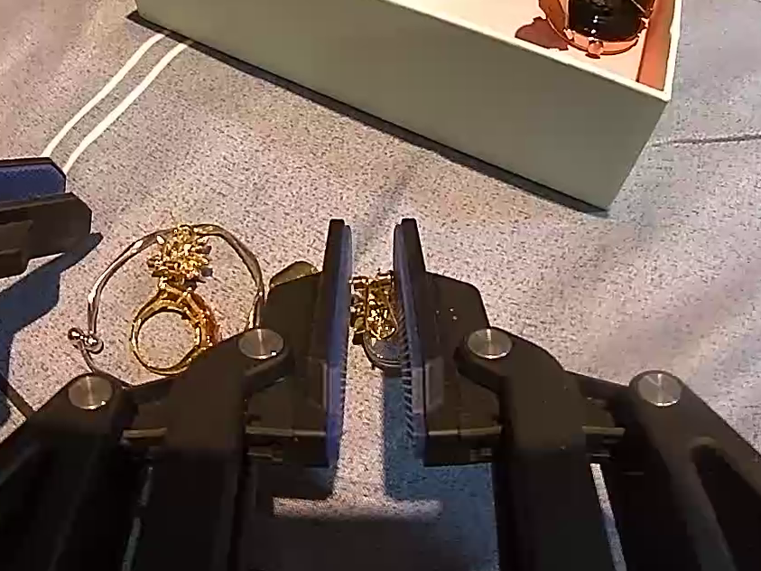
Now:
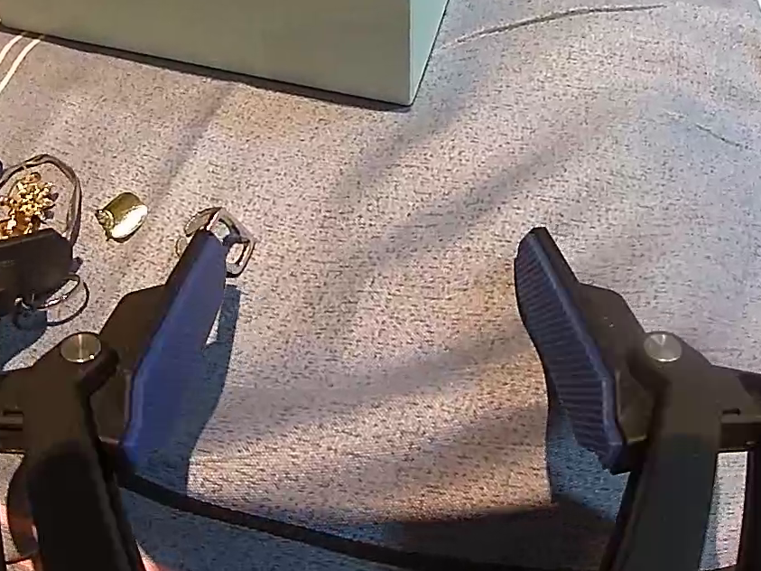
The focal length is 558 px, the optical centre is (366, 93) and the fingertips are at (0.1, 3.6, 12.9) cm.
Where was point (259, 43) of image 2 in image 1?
[459, 115]
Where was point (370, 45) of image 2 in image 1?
[587, 146]
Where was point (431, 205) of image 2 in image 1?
[632, 328]
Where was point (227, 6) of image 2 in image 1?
[427, 68]
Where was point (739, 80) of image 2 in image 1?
out of view
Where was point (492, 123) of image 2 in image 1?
[690, 247]
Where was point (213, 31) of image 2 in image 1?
[406, 89]
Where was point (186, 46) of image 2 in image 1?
[370, 96]
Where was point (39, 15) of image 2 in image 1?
[188, 16]
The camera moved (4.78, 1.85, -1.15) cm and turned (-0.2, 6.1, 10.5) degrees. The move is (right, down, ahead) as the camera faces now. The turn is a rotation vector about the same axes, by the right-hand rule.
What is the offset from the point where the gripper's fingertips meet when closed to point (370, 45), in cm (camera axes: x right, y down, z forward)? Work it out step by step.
Match in image 1: (587, 146)
Lens distortion: too large to triangulate
Estimated depth: about 15.8 cm
Right of the camera = (x - centre x) * depth / focal length = (370 - 366) * 15.8 / 558 = 0.1 cm
Down from the camera = (y - centre y) * depth / focal length = (45 - 93) * 15.8 / 558 = -1.4 cm
From the fingertips = (right, down, depth) - fingertips = (0.1, -1.4, 15.8) - (0.1, 3.6, 12.9) = (0.0, -5.0, 2.9) cm
Would the fingertips close on that exact spot? no
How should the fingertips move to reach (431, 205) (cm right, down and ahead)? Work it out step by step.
Match in image 1: (632, 328)
Lens distortion: too large to triangulate
Estimated depth: about 14.0 cm
Right of the camera = (x - centre x) * depth / focal length = (431 - 366) * 14.0 / 558 = 1.6 cm
Down from the camera = (y - centre y) * depth / focal length = (205 - 93) * 14.0 / 558 = 2.8 cm
From the fingertips = (right, down, depth) - fingertips = (1.6, 2.8, 14.0) - (0.1, 3.6, 12.9) = (1.5, -0.8, 1.1) cm
Would the fingertips close on that exact spot? maybe
